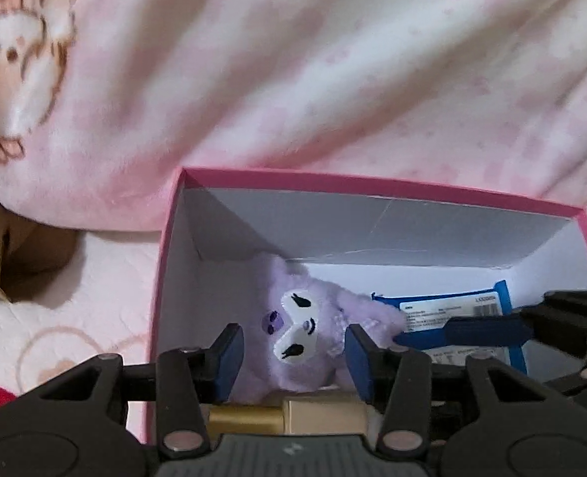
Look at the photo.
> Estimate the true distance between the purple plush toy at column 304, row 337 and the pink box at column 167, row 257. Use mm. A rough figure will do.
98 mm
> Okay, the pink box at column 167, row 257 versus pixel column 537, row 216: which one's closer to the camera?
the pink box at column 167, row 257
> What's the distance from my viewpoint to the purple plush toy at column 304, row 337, in mm? A rough figure will do.
220 mm
> Check whether the distance from the camera to pixel column 573, row 44 is below 98 mm.
no
> Please tell me whether pixel column 55, row 160 or pixel column 20, row 38 is farther from the camera.
pixel column 55, row 160
